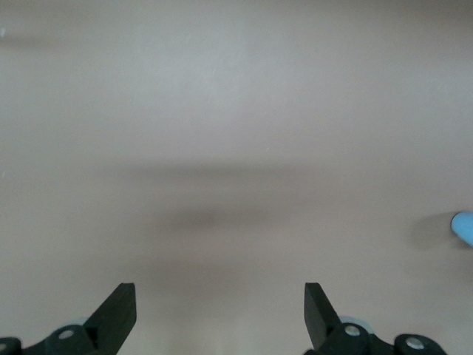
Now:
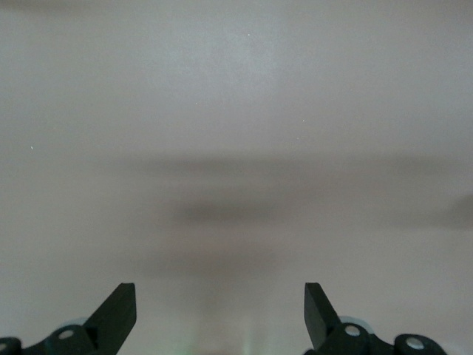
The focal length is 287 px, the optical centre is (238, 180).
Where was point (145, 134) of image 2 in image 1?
[118, 161]
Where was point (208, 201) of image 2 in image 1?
[178, 224]
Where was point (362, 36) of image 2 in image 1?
[319, 73]
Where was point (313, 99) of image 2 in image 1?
[276, 129]
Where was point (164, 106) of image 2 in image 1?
[135, 134]
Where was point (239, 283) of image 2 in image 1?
[210, 302]
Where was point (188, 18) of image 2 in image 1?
[158, 55]
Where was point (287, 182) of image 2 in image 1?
[253, 205]
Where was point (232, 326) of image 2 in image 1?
[204, 345]
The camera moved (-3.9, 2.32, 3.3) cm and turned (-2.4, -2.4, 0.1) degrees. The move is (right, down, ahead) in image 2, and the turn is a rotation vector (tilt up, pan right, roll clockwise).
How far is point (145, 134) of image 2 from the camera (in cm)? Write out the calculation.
Same point in image 1: (118, 161)
Lens distortion: small
Corrected for the turn = (118, 161) rotated by (2.4, 2.4, -0.1) degrees = (131, 149)
Disparity in y = 149 − 134 = 15 px
Pixels from centre = 149 − 180 = -31 px
Depth = (focal length × move down − pixels from centre × move ahead) / disparity = (287 × 2.32 − (-31) × 3.3) / 15 = (665.84 − (-102.3)) / 15 = 768.14 / 15 = 51.2 cm
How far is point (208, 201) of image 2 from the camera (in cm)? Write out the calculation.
Same point in image 1: (178, 224)
Lens distortion: small
Corrected for the turn = (178, 224) rotated by (2.4, 2.4, -0.1) degrees = (191, 212)
Disparity in x = 191 − 208 = -17 px
Pixels from centre = 191 − 238 = -47 px
Depth = (focal length × move right − pixels from centre × move ahead) / disparity = (287 × (-3.9) − (-47) × 3.3) / (-17) = (-1119.3 − (-155.1)) / (-17) = -964.2 / (-17) = 56.7 cm
